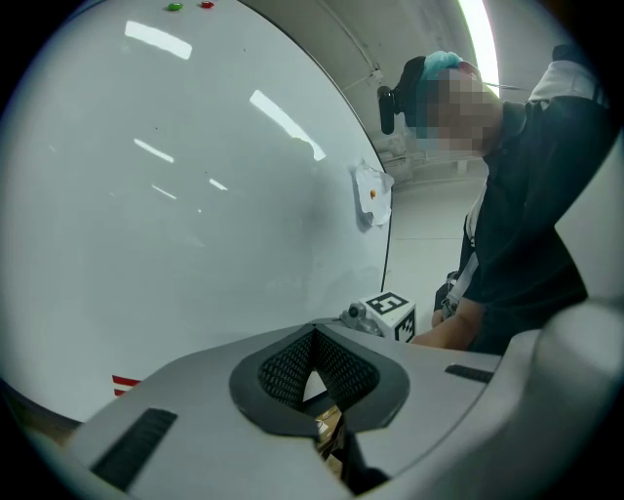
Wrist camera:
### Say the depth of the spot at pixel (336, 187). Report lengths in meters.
0.315 m

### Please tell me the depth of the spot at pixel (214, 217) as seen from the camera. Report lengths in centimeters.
14.5 cm

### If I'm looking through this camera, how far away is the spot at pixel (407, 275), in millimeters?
1788 mm

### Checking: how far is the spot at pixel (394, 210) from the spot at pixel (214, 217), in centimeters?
261.8 cm

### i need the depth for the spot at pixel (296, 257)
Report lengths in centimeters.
23.4 cm

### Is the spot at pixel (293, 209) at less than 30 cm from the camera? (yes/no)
yes

